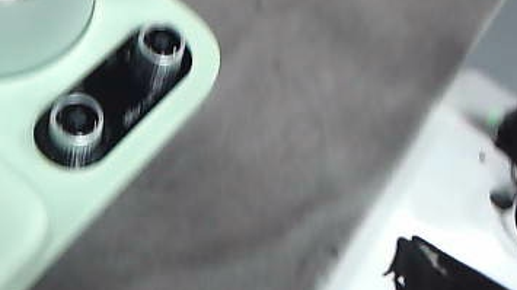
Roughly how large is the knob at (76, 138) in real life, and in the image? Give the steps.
Real span ≈ 4.5 cm
Endpoints: (76, 92), (76, 165)
Span in the image = 165 − 92 = 73 px
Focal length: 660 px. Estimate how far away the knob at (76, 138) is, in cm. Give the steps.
Depth = focal length × real span / span in the image = 660 × 4.5 / 73 = 40.7 cm
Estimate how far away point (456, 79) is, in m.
0.59
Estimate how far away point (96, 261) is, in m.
0.44
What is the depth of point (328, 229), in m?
0.49
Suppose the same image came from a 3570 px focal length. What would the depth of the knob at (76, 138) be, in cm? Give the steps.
Depth = focal length × real span / span in the image = 3570 × 4.5 / 73 = 220.1 cm
